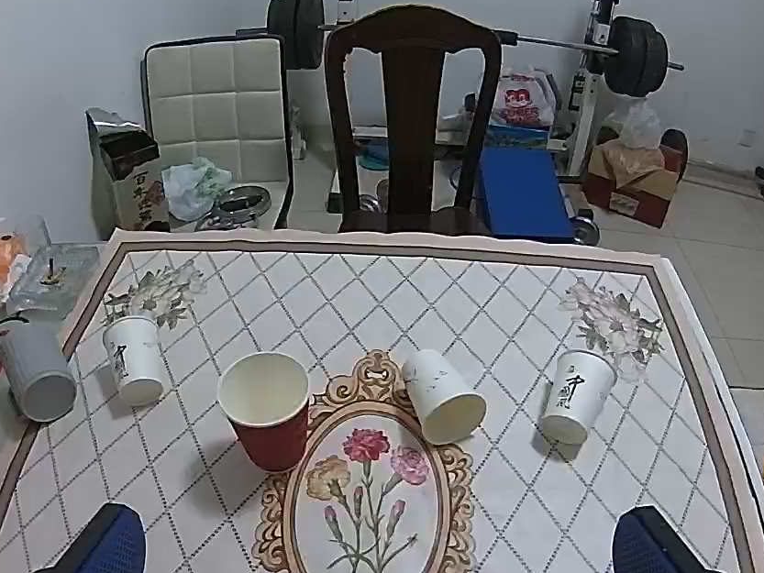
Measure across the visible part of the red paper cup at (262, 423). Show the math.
Physical span ~ 11.6 cm
Edges: (260, 468), (266, 352)
Span in the image = sqrt((266 - 260)**2 + (468 - 352)**2) = 116 px
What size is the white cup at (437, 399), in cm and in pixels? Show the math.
Physical span ~ 10.2 cm
Edges: (404, 363), (469, 434)
Span in the image = sqrt((469 - 404)**2 + (434 - 363)**2) = 96 px
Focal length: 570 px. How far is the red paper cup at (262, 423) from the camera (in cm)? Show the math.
Distance = focal length * physical span / span in the image = 570 * 11.6 / 116 = 57.0 cm
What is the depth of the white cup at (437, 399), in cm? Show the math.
Distance = focal length * physical span / span in the image = 570 * 10.2 / 96 = 60.6 cm
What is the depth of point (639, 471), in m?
0.564
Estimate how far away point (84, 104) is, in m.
1.079
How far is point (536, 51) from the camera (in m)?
2.132
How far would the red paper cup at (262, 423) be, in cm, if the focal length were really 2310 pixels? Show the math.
Distance = focal length * physical span / span in the image = 2310 * 11.6 / 116 = 231.0 cm
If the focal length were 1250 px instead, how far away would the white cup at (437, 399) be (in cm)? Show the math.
Distance = focal length * physical span / span in the image = 1250 * 10.2 / 96 = 132.8 cm
